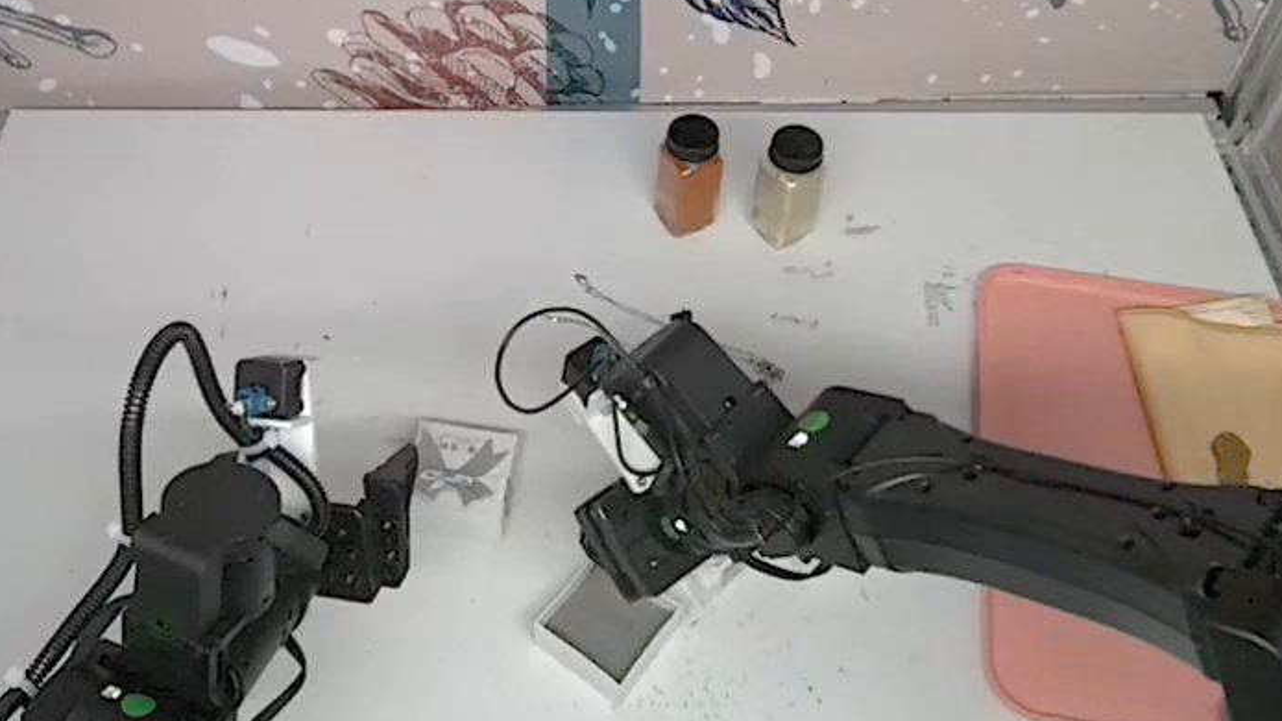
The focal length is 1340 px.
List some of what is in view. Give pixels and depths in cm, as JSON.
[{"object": "orange spice jar", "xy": [689, 174], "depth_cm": 108.0}, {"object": "beige spice jar", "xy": [789, 183], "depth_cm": 107.4}]
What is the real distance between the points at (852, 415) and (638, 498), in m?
0.184
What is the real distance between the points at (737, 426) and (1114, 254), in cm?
59.5
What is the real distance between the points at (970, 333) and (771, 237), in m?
0.178
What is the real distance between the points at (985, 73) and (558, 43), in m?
0.401
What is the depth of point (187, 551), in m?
0.615
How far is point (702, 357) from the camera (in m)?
0.707
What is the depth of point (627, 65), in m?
1.243
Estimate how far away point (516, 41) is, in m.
1.222
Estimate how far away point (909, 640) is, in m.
0.909
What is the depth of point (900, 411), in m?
0.643
